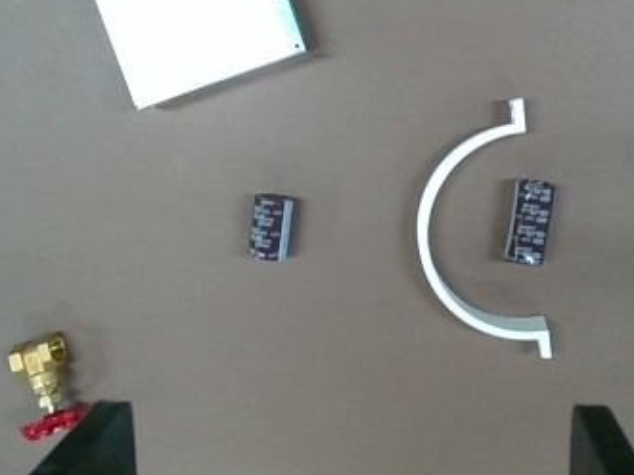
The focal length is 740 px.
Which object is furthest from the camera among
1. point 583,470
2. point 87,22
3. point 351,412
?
point 351,412

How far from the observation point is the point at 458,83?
0.549 metres

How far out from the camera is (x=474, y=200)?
22.32 inches

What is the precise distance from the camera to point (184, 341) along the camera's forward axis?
0.616 metres

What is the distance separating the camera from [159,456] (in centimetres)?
63.9

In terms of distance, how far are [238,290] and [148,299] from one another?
0.072 metres

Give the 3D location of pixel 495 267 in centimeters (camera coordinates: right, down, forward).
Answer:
(14.0, 2.3, 57.6)

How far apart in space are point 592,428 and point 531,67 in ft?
1.480

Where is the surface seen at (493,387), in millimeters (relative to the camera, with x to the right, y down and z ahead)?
(142, 120, 597)

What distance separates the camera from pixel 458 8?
53.8 centimetres

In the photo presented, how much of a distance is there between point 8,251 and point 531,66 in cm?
43.3

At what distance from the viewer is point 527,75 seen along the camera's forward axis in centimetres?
54.2

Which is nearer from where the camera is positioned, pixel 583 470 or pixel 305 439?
pixel 583 470

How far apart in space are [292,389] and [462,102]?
26.6 centimetres

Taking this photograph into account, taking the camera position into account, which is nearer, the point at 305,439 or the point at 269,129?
the point at 269,129

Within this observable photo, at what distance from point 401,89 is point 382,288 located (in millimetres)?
156

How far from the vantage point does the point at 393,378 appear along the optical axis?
0.604 m

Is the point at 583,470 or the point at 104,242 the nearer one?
the point at 583,470

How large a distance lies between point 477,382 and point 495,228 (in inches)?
4.93

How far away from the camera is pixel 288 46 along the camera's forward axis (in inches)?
20.51

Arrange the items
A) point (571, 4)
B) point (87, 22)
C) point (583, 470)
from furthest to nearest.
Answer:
point (87, 22), point (571, 4), point (583, 470)

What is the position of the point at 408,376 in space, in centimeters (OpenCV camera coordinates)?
(7.5, 11.0, 60.2)

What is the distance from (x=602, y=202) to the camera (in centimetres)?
55.7
